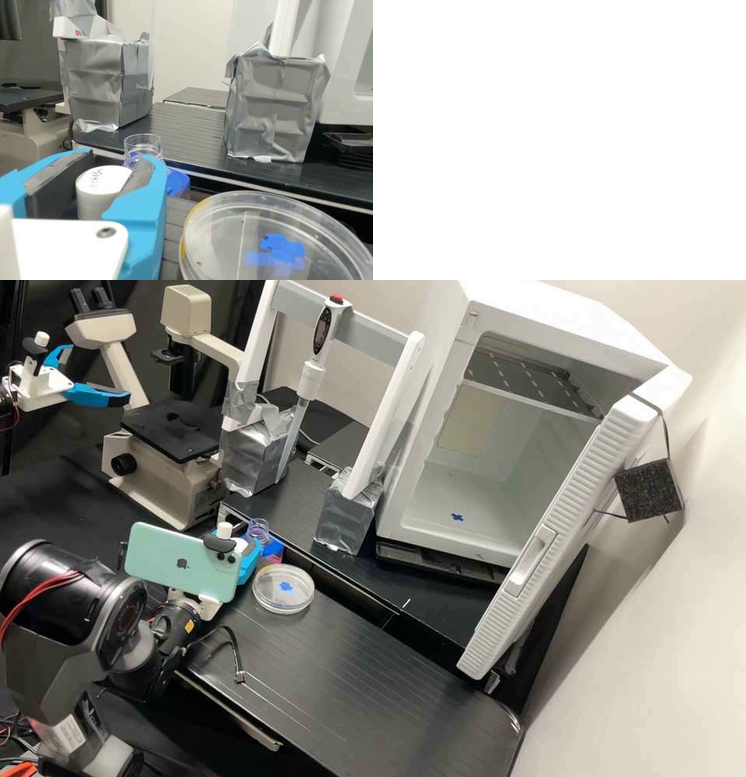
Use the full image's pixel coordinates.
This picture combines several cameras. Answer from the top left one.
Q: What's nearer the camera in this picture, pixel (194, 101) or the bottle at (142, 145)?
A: bottle at (142, 145)
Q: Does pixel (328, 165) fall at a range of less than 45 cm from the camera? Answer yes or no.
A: yes
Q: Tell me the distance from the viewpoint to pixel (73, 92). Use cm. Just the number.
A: 35.6
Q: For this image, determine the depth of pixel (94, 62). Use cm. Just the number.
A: 33.4
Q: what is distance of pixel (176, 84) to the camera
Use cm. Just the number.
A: 97.0
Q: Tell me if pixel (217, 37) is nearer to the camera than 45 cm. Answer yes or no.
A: no
